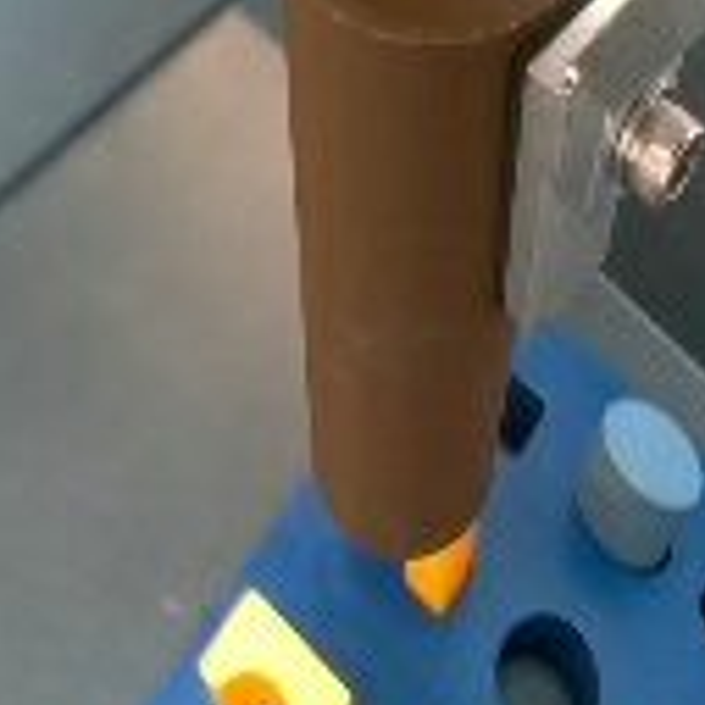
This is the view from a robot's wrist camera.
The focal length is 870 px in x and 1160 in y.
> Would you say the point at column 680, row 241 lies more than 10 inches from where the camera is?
Yes
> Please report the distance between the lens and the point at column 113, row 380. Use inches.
18.5 inches
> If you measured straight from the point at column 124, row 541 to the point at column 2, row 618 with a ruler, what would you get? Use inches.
2.4 inches
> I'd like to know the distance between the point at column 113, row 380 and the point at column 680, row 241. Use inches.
12.0 inches
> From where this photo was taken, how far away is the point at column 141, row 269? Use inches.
19.6 inches
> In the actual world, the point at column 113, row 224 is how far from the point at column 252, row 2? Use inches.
6.0 inches
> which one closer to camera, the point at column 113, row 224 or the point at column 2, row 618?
The point at column 2, row 618
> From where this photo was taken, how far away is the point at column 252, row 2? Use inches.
22.6 inches
